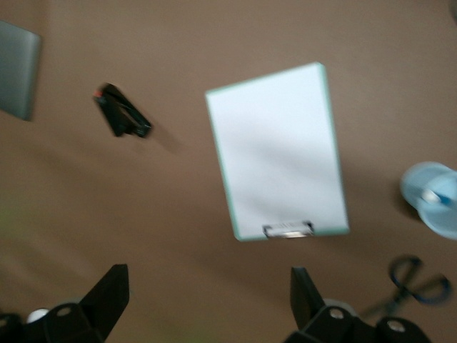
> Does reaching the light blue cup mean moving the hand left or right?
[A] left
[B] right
B
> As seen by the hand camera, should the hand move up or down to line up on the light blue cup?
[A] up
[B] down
A
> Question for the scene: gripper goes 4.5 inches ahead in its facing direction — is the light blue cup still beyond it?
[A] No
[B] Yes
B
